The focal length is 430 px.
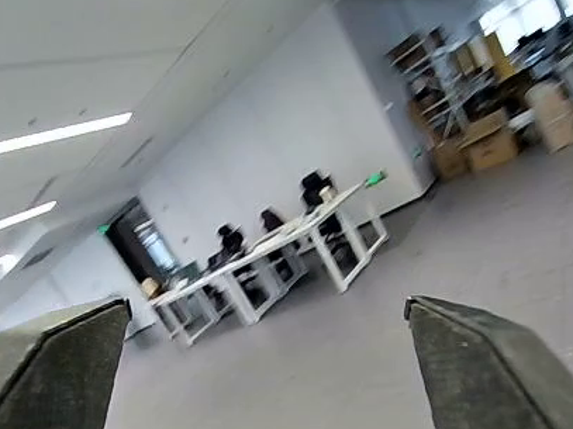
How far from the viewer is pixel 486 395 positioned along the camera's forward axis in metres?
0.066

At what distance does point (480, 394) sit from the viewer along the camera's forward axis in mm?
68

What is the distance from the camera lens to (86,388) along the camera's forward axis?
7.7cm

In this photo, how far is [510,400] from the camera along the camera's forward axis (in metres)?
0.060

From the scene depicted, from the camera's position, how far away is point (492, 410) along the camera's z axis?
0.064 meters

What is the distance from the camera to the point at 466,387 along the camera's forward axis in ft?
0.237

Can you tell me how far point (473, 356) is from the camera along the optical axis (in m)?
0.070

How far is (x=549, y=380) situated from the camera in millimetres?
60

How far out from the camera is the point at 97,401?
81 mm
